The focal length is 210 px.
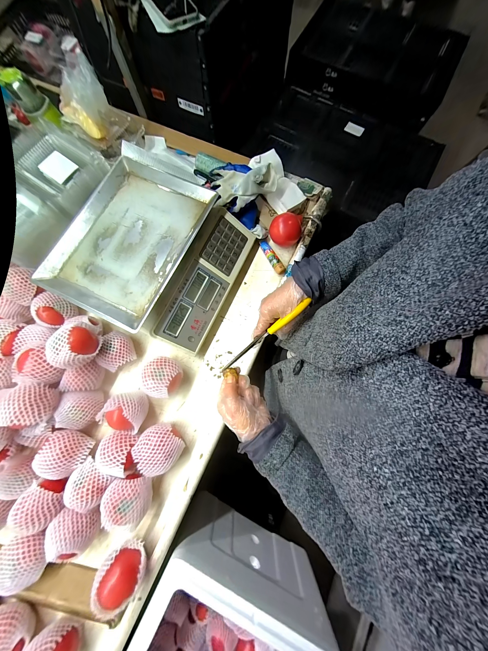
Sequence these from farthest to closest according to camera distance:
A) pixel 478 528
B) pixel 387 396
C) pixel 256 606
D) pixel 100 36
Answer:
1. pixel 100 36
2. pixel 256 606
3. pixel 387 396
4. pixel 478 528

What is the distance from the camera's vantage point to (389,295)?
0.542ft

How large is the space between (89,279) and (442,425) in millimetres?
550

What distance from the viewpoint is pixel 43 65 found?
30.91 inches

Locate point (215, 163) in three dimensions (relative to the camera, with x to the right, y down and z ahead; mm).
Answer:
(-77, -439, 556)

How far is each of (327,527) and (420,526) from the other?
20.8 cm

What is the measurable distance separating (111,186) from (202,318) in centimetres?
36.0

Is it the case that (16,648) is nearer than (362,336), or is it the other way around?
(362,336)

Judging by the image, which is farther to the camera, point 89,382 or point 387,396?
point 89,382

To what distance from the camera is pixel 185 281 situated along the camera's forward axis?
449 mm

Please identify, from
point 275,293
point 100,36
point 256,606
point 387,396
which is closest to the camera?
point 387,396

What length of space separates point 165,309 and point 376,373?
39.0cm

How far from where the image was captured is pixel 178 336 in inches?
17.75

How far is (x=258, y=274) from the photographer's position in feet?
1.784

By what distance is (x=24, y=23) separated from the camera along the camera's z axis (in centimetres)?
76.5

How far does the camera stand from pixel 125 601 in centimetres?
35.1

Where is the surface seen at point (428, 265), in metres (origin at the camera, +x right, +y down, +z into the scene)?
(0.138, -0.045, 0.153)

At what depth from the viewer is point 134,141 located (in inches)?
23.54

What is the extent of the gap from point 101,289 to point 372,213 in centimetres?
76.0

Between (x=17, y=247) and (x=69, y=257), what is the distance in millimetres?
114

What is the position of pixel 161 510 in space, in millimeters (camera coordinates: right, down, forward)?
(-177, 400, 443)

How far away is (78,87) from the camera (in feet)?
1.426
